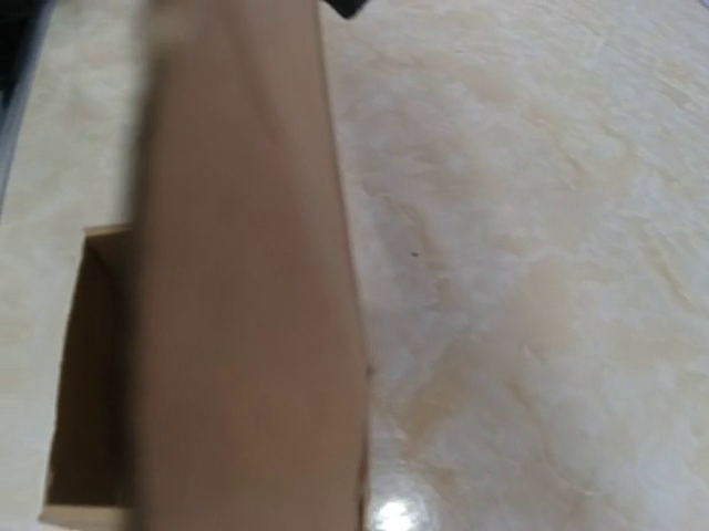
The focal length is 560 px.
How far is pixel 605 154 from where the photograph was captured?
37.1 centimetres

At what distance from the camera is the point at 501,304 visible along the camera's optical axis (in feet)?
0.937

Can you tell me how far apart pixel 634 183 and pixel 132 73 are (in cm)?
35.8

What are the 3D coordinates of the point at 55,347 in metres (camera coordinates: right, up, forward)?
(-0.138, -0.039, 0.246)

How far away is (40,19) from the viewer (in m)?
0.410

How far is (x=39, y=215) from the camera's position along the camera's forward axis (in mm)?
293

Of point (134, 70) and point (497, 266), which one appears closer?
point (497, 266)

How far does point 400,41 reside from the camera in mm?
432

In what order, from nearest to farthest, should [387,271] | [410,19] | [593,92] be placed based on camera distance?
[387,271], [593,92], [410,19]

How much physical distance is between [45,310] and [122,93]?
0.576 ft

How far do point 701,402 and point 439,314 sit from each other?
146mm

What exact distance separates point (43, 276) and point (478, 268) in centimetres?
22.8

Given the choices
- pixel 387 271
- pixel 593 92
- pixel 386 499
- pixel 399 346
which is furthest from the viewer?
pixel 593 92

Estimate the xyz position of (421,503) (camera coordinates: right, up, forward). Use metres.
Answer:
(0.030, -0.098, 0.221)

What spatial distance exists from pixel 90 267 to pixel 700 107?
1.567 feet

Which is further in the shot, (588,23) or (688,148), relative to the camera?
(588,23)

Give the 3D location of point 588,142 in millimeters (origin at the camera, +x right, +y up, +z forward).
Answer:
(169, 88, 377)

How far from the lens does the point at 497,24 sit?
46.8 centimetres

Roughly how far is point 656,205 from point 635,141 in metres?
0.066

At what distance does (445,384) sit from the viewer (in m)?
0.256

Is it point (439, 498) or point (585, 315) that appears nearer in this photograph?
point (439, 498)

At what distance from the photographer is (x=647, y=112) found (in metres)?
0.411

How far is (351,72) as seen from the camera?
0.398m
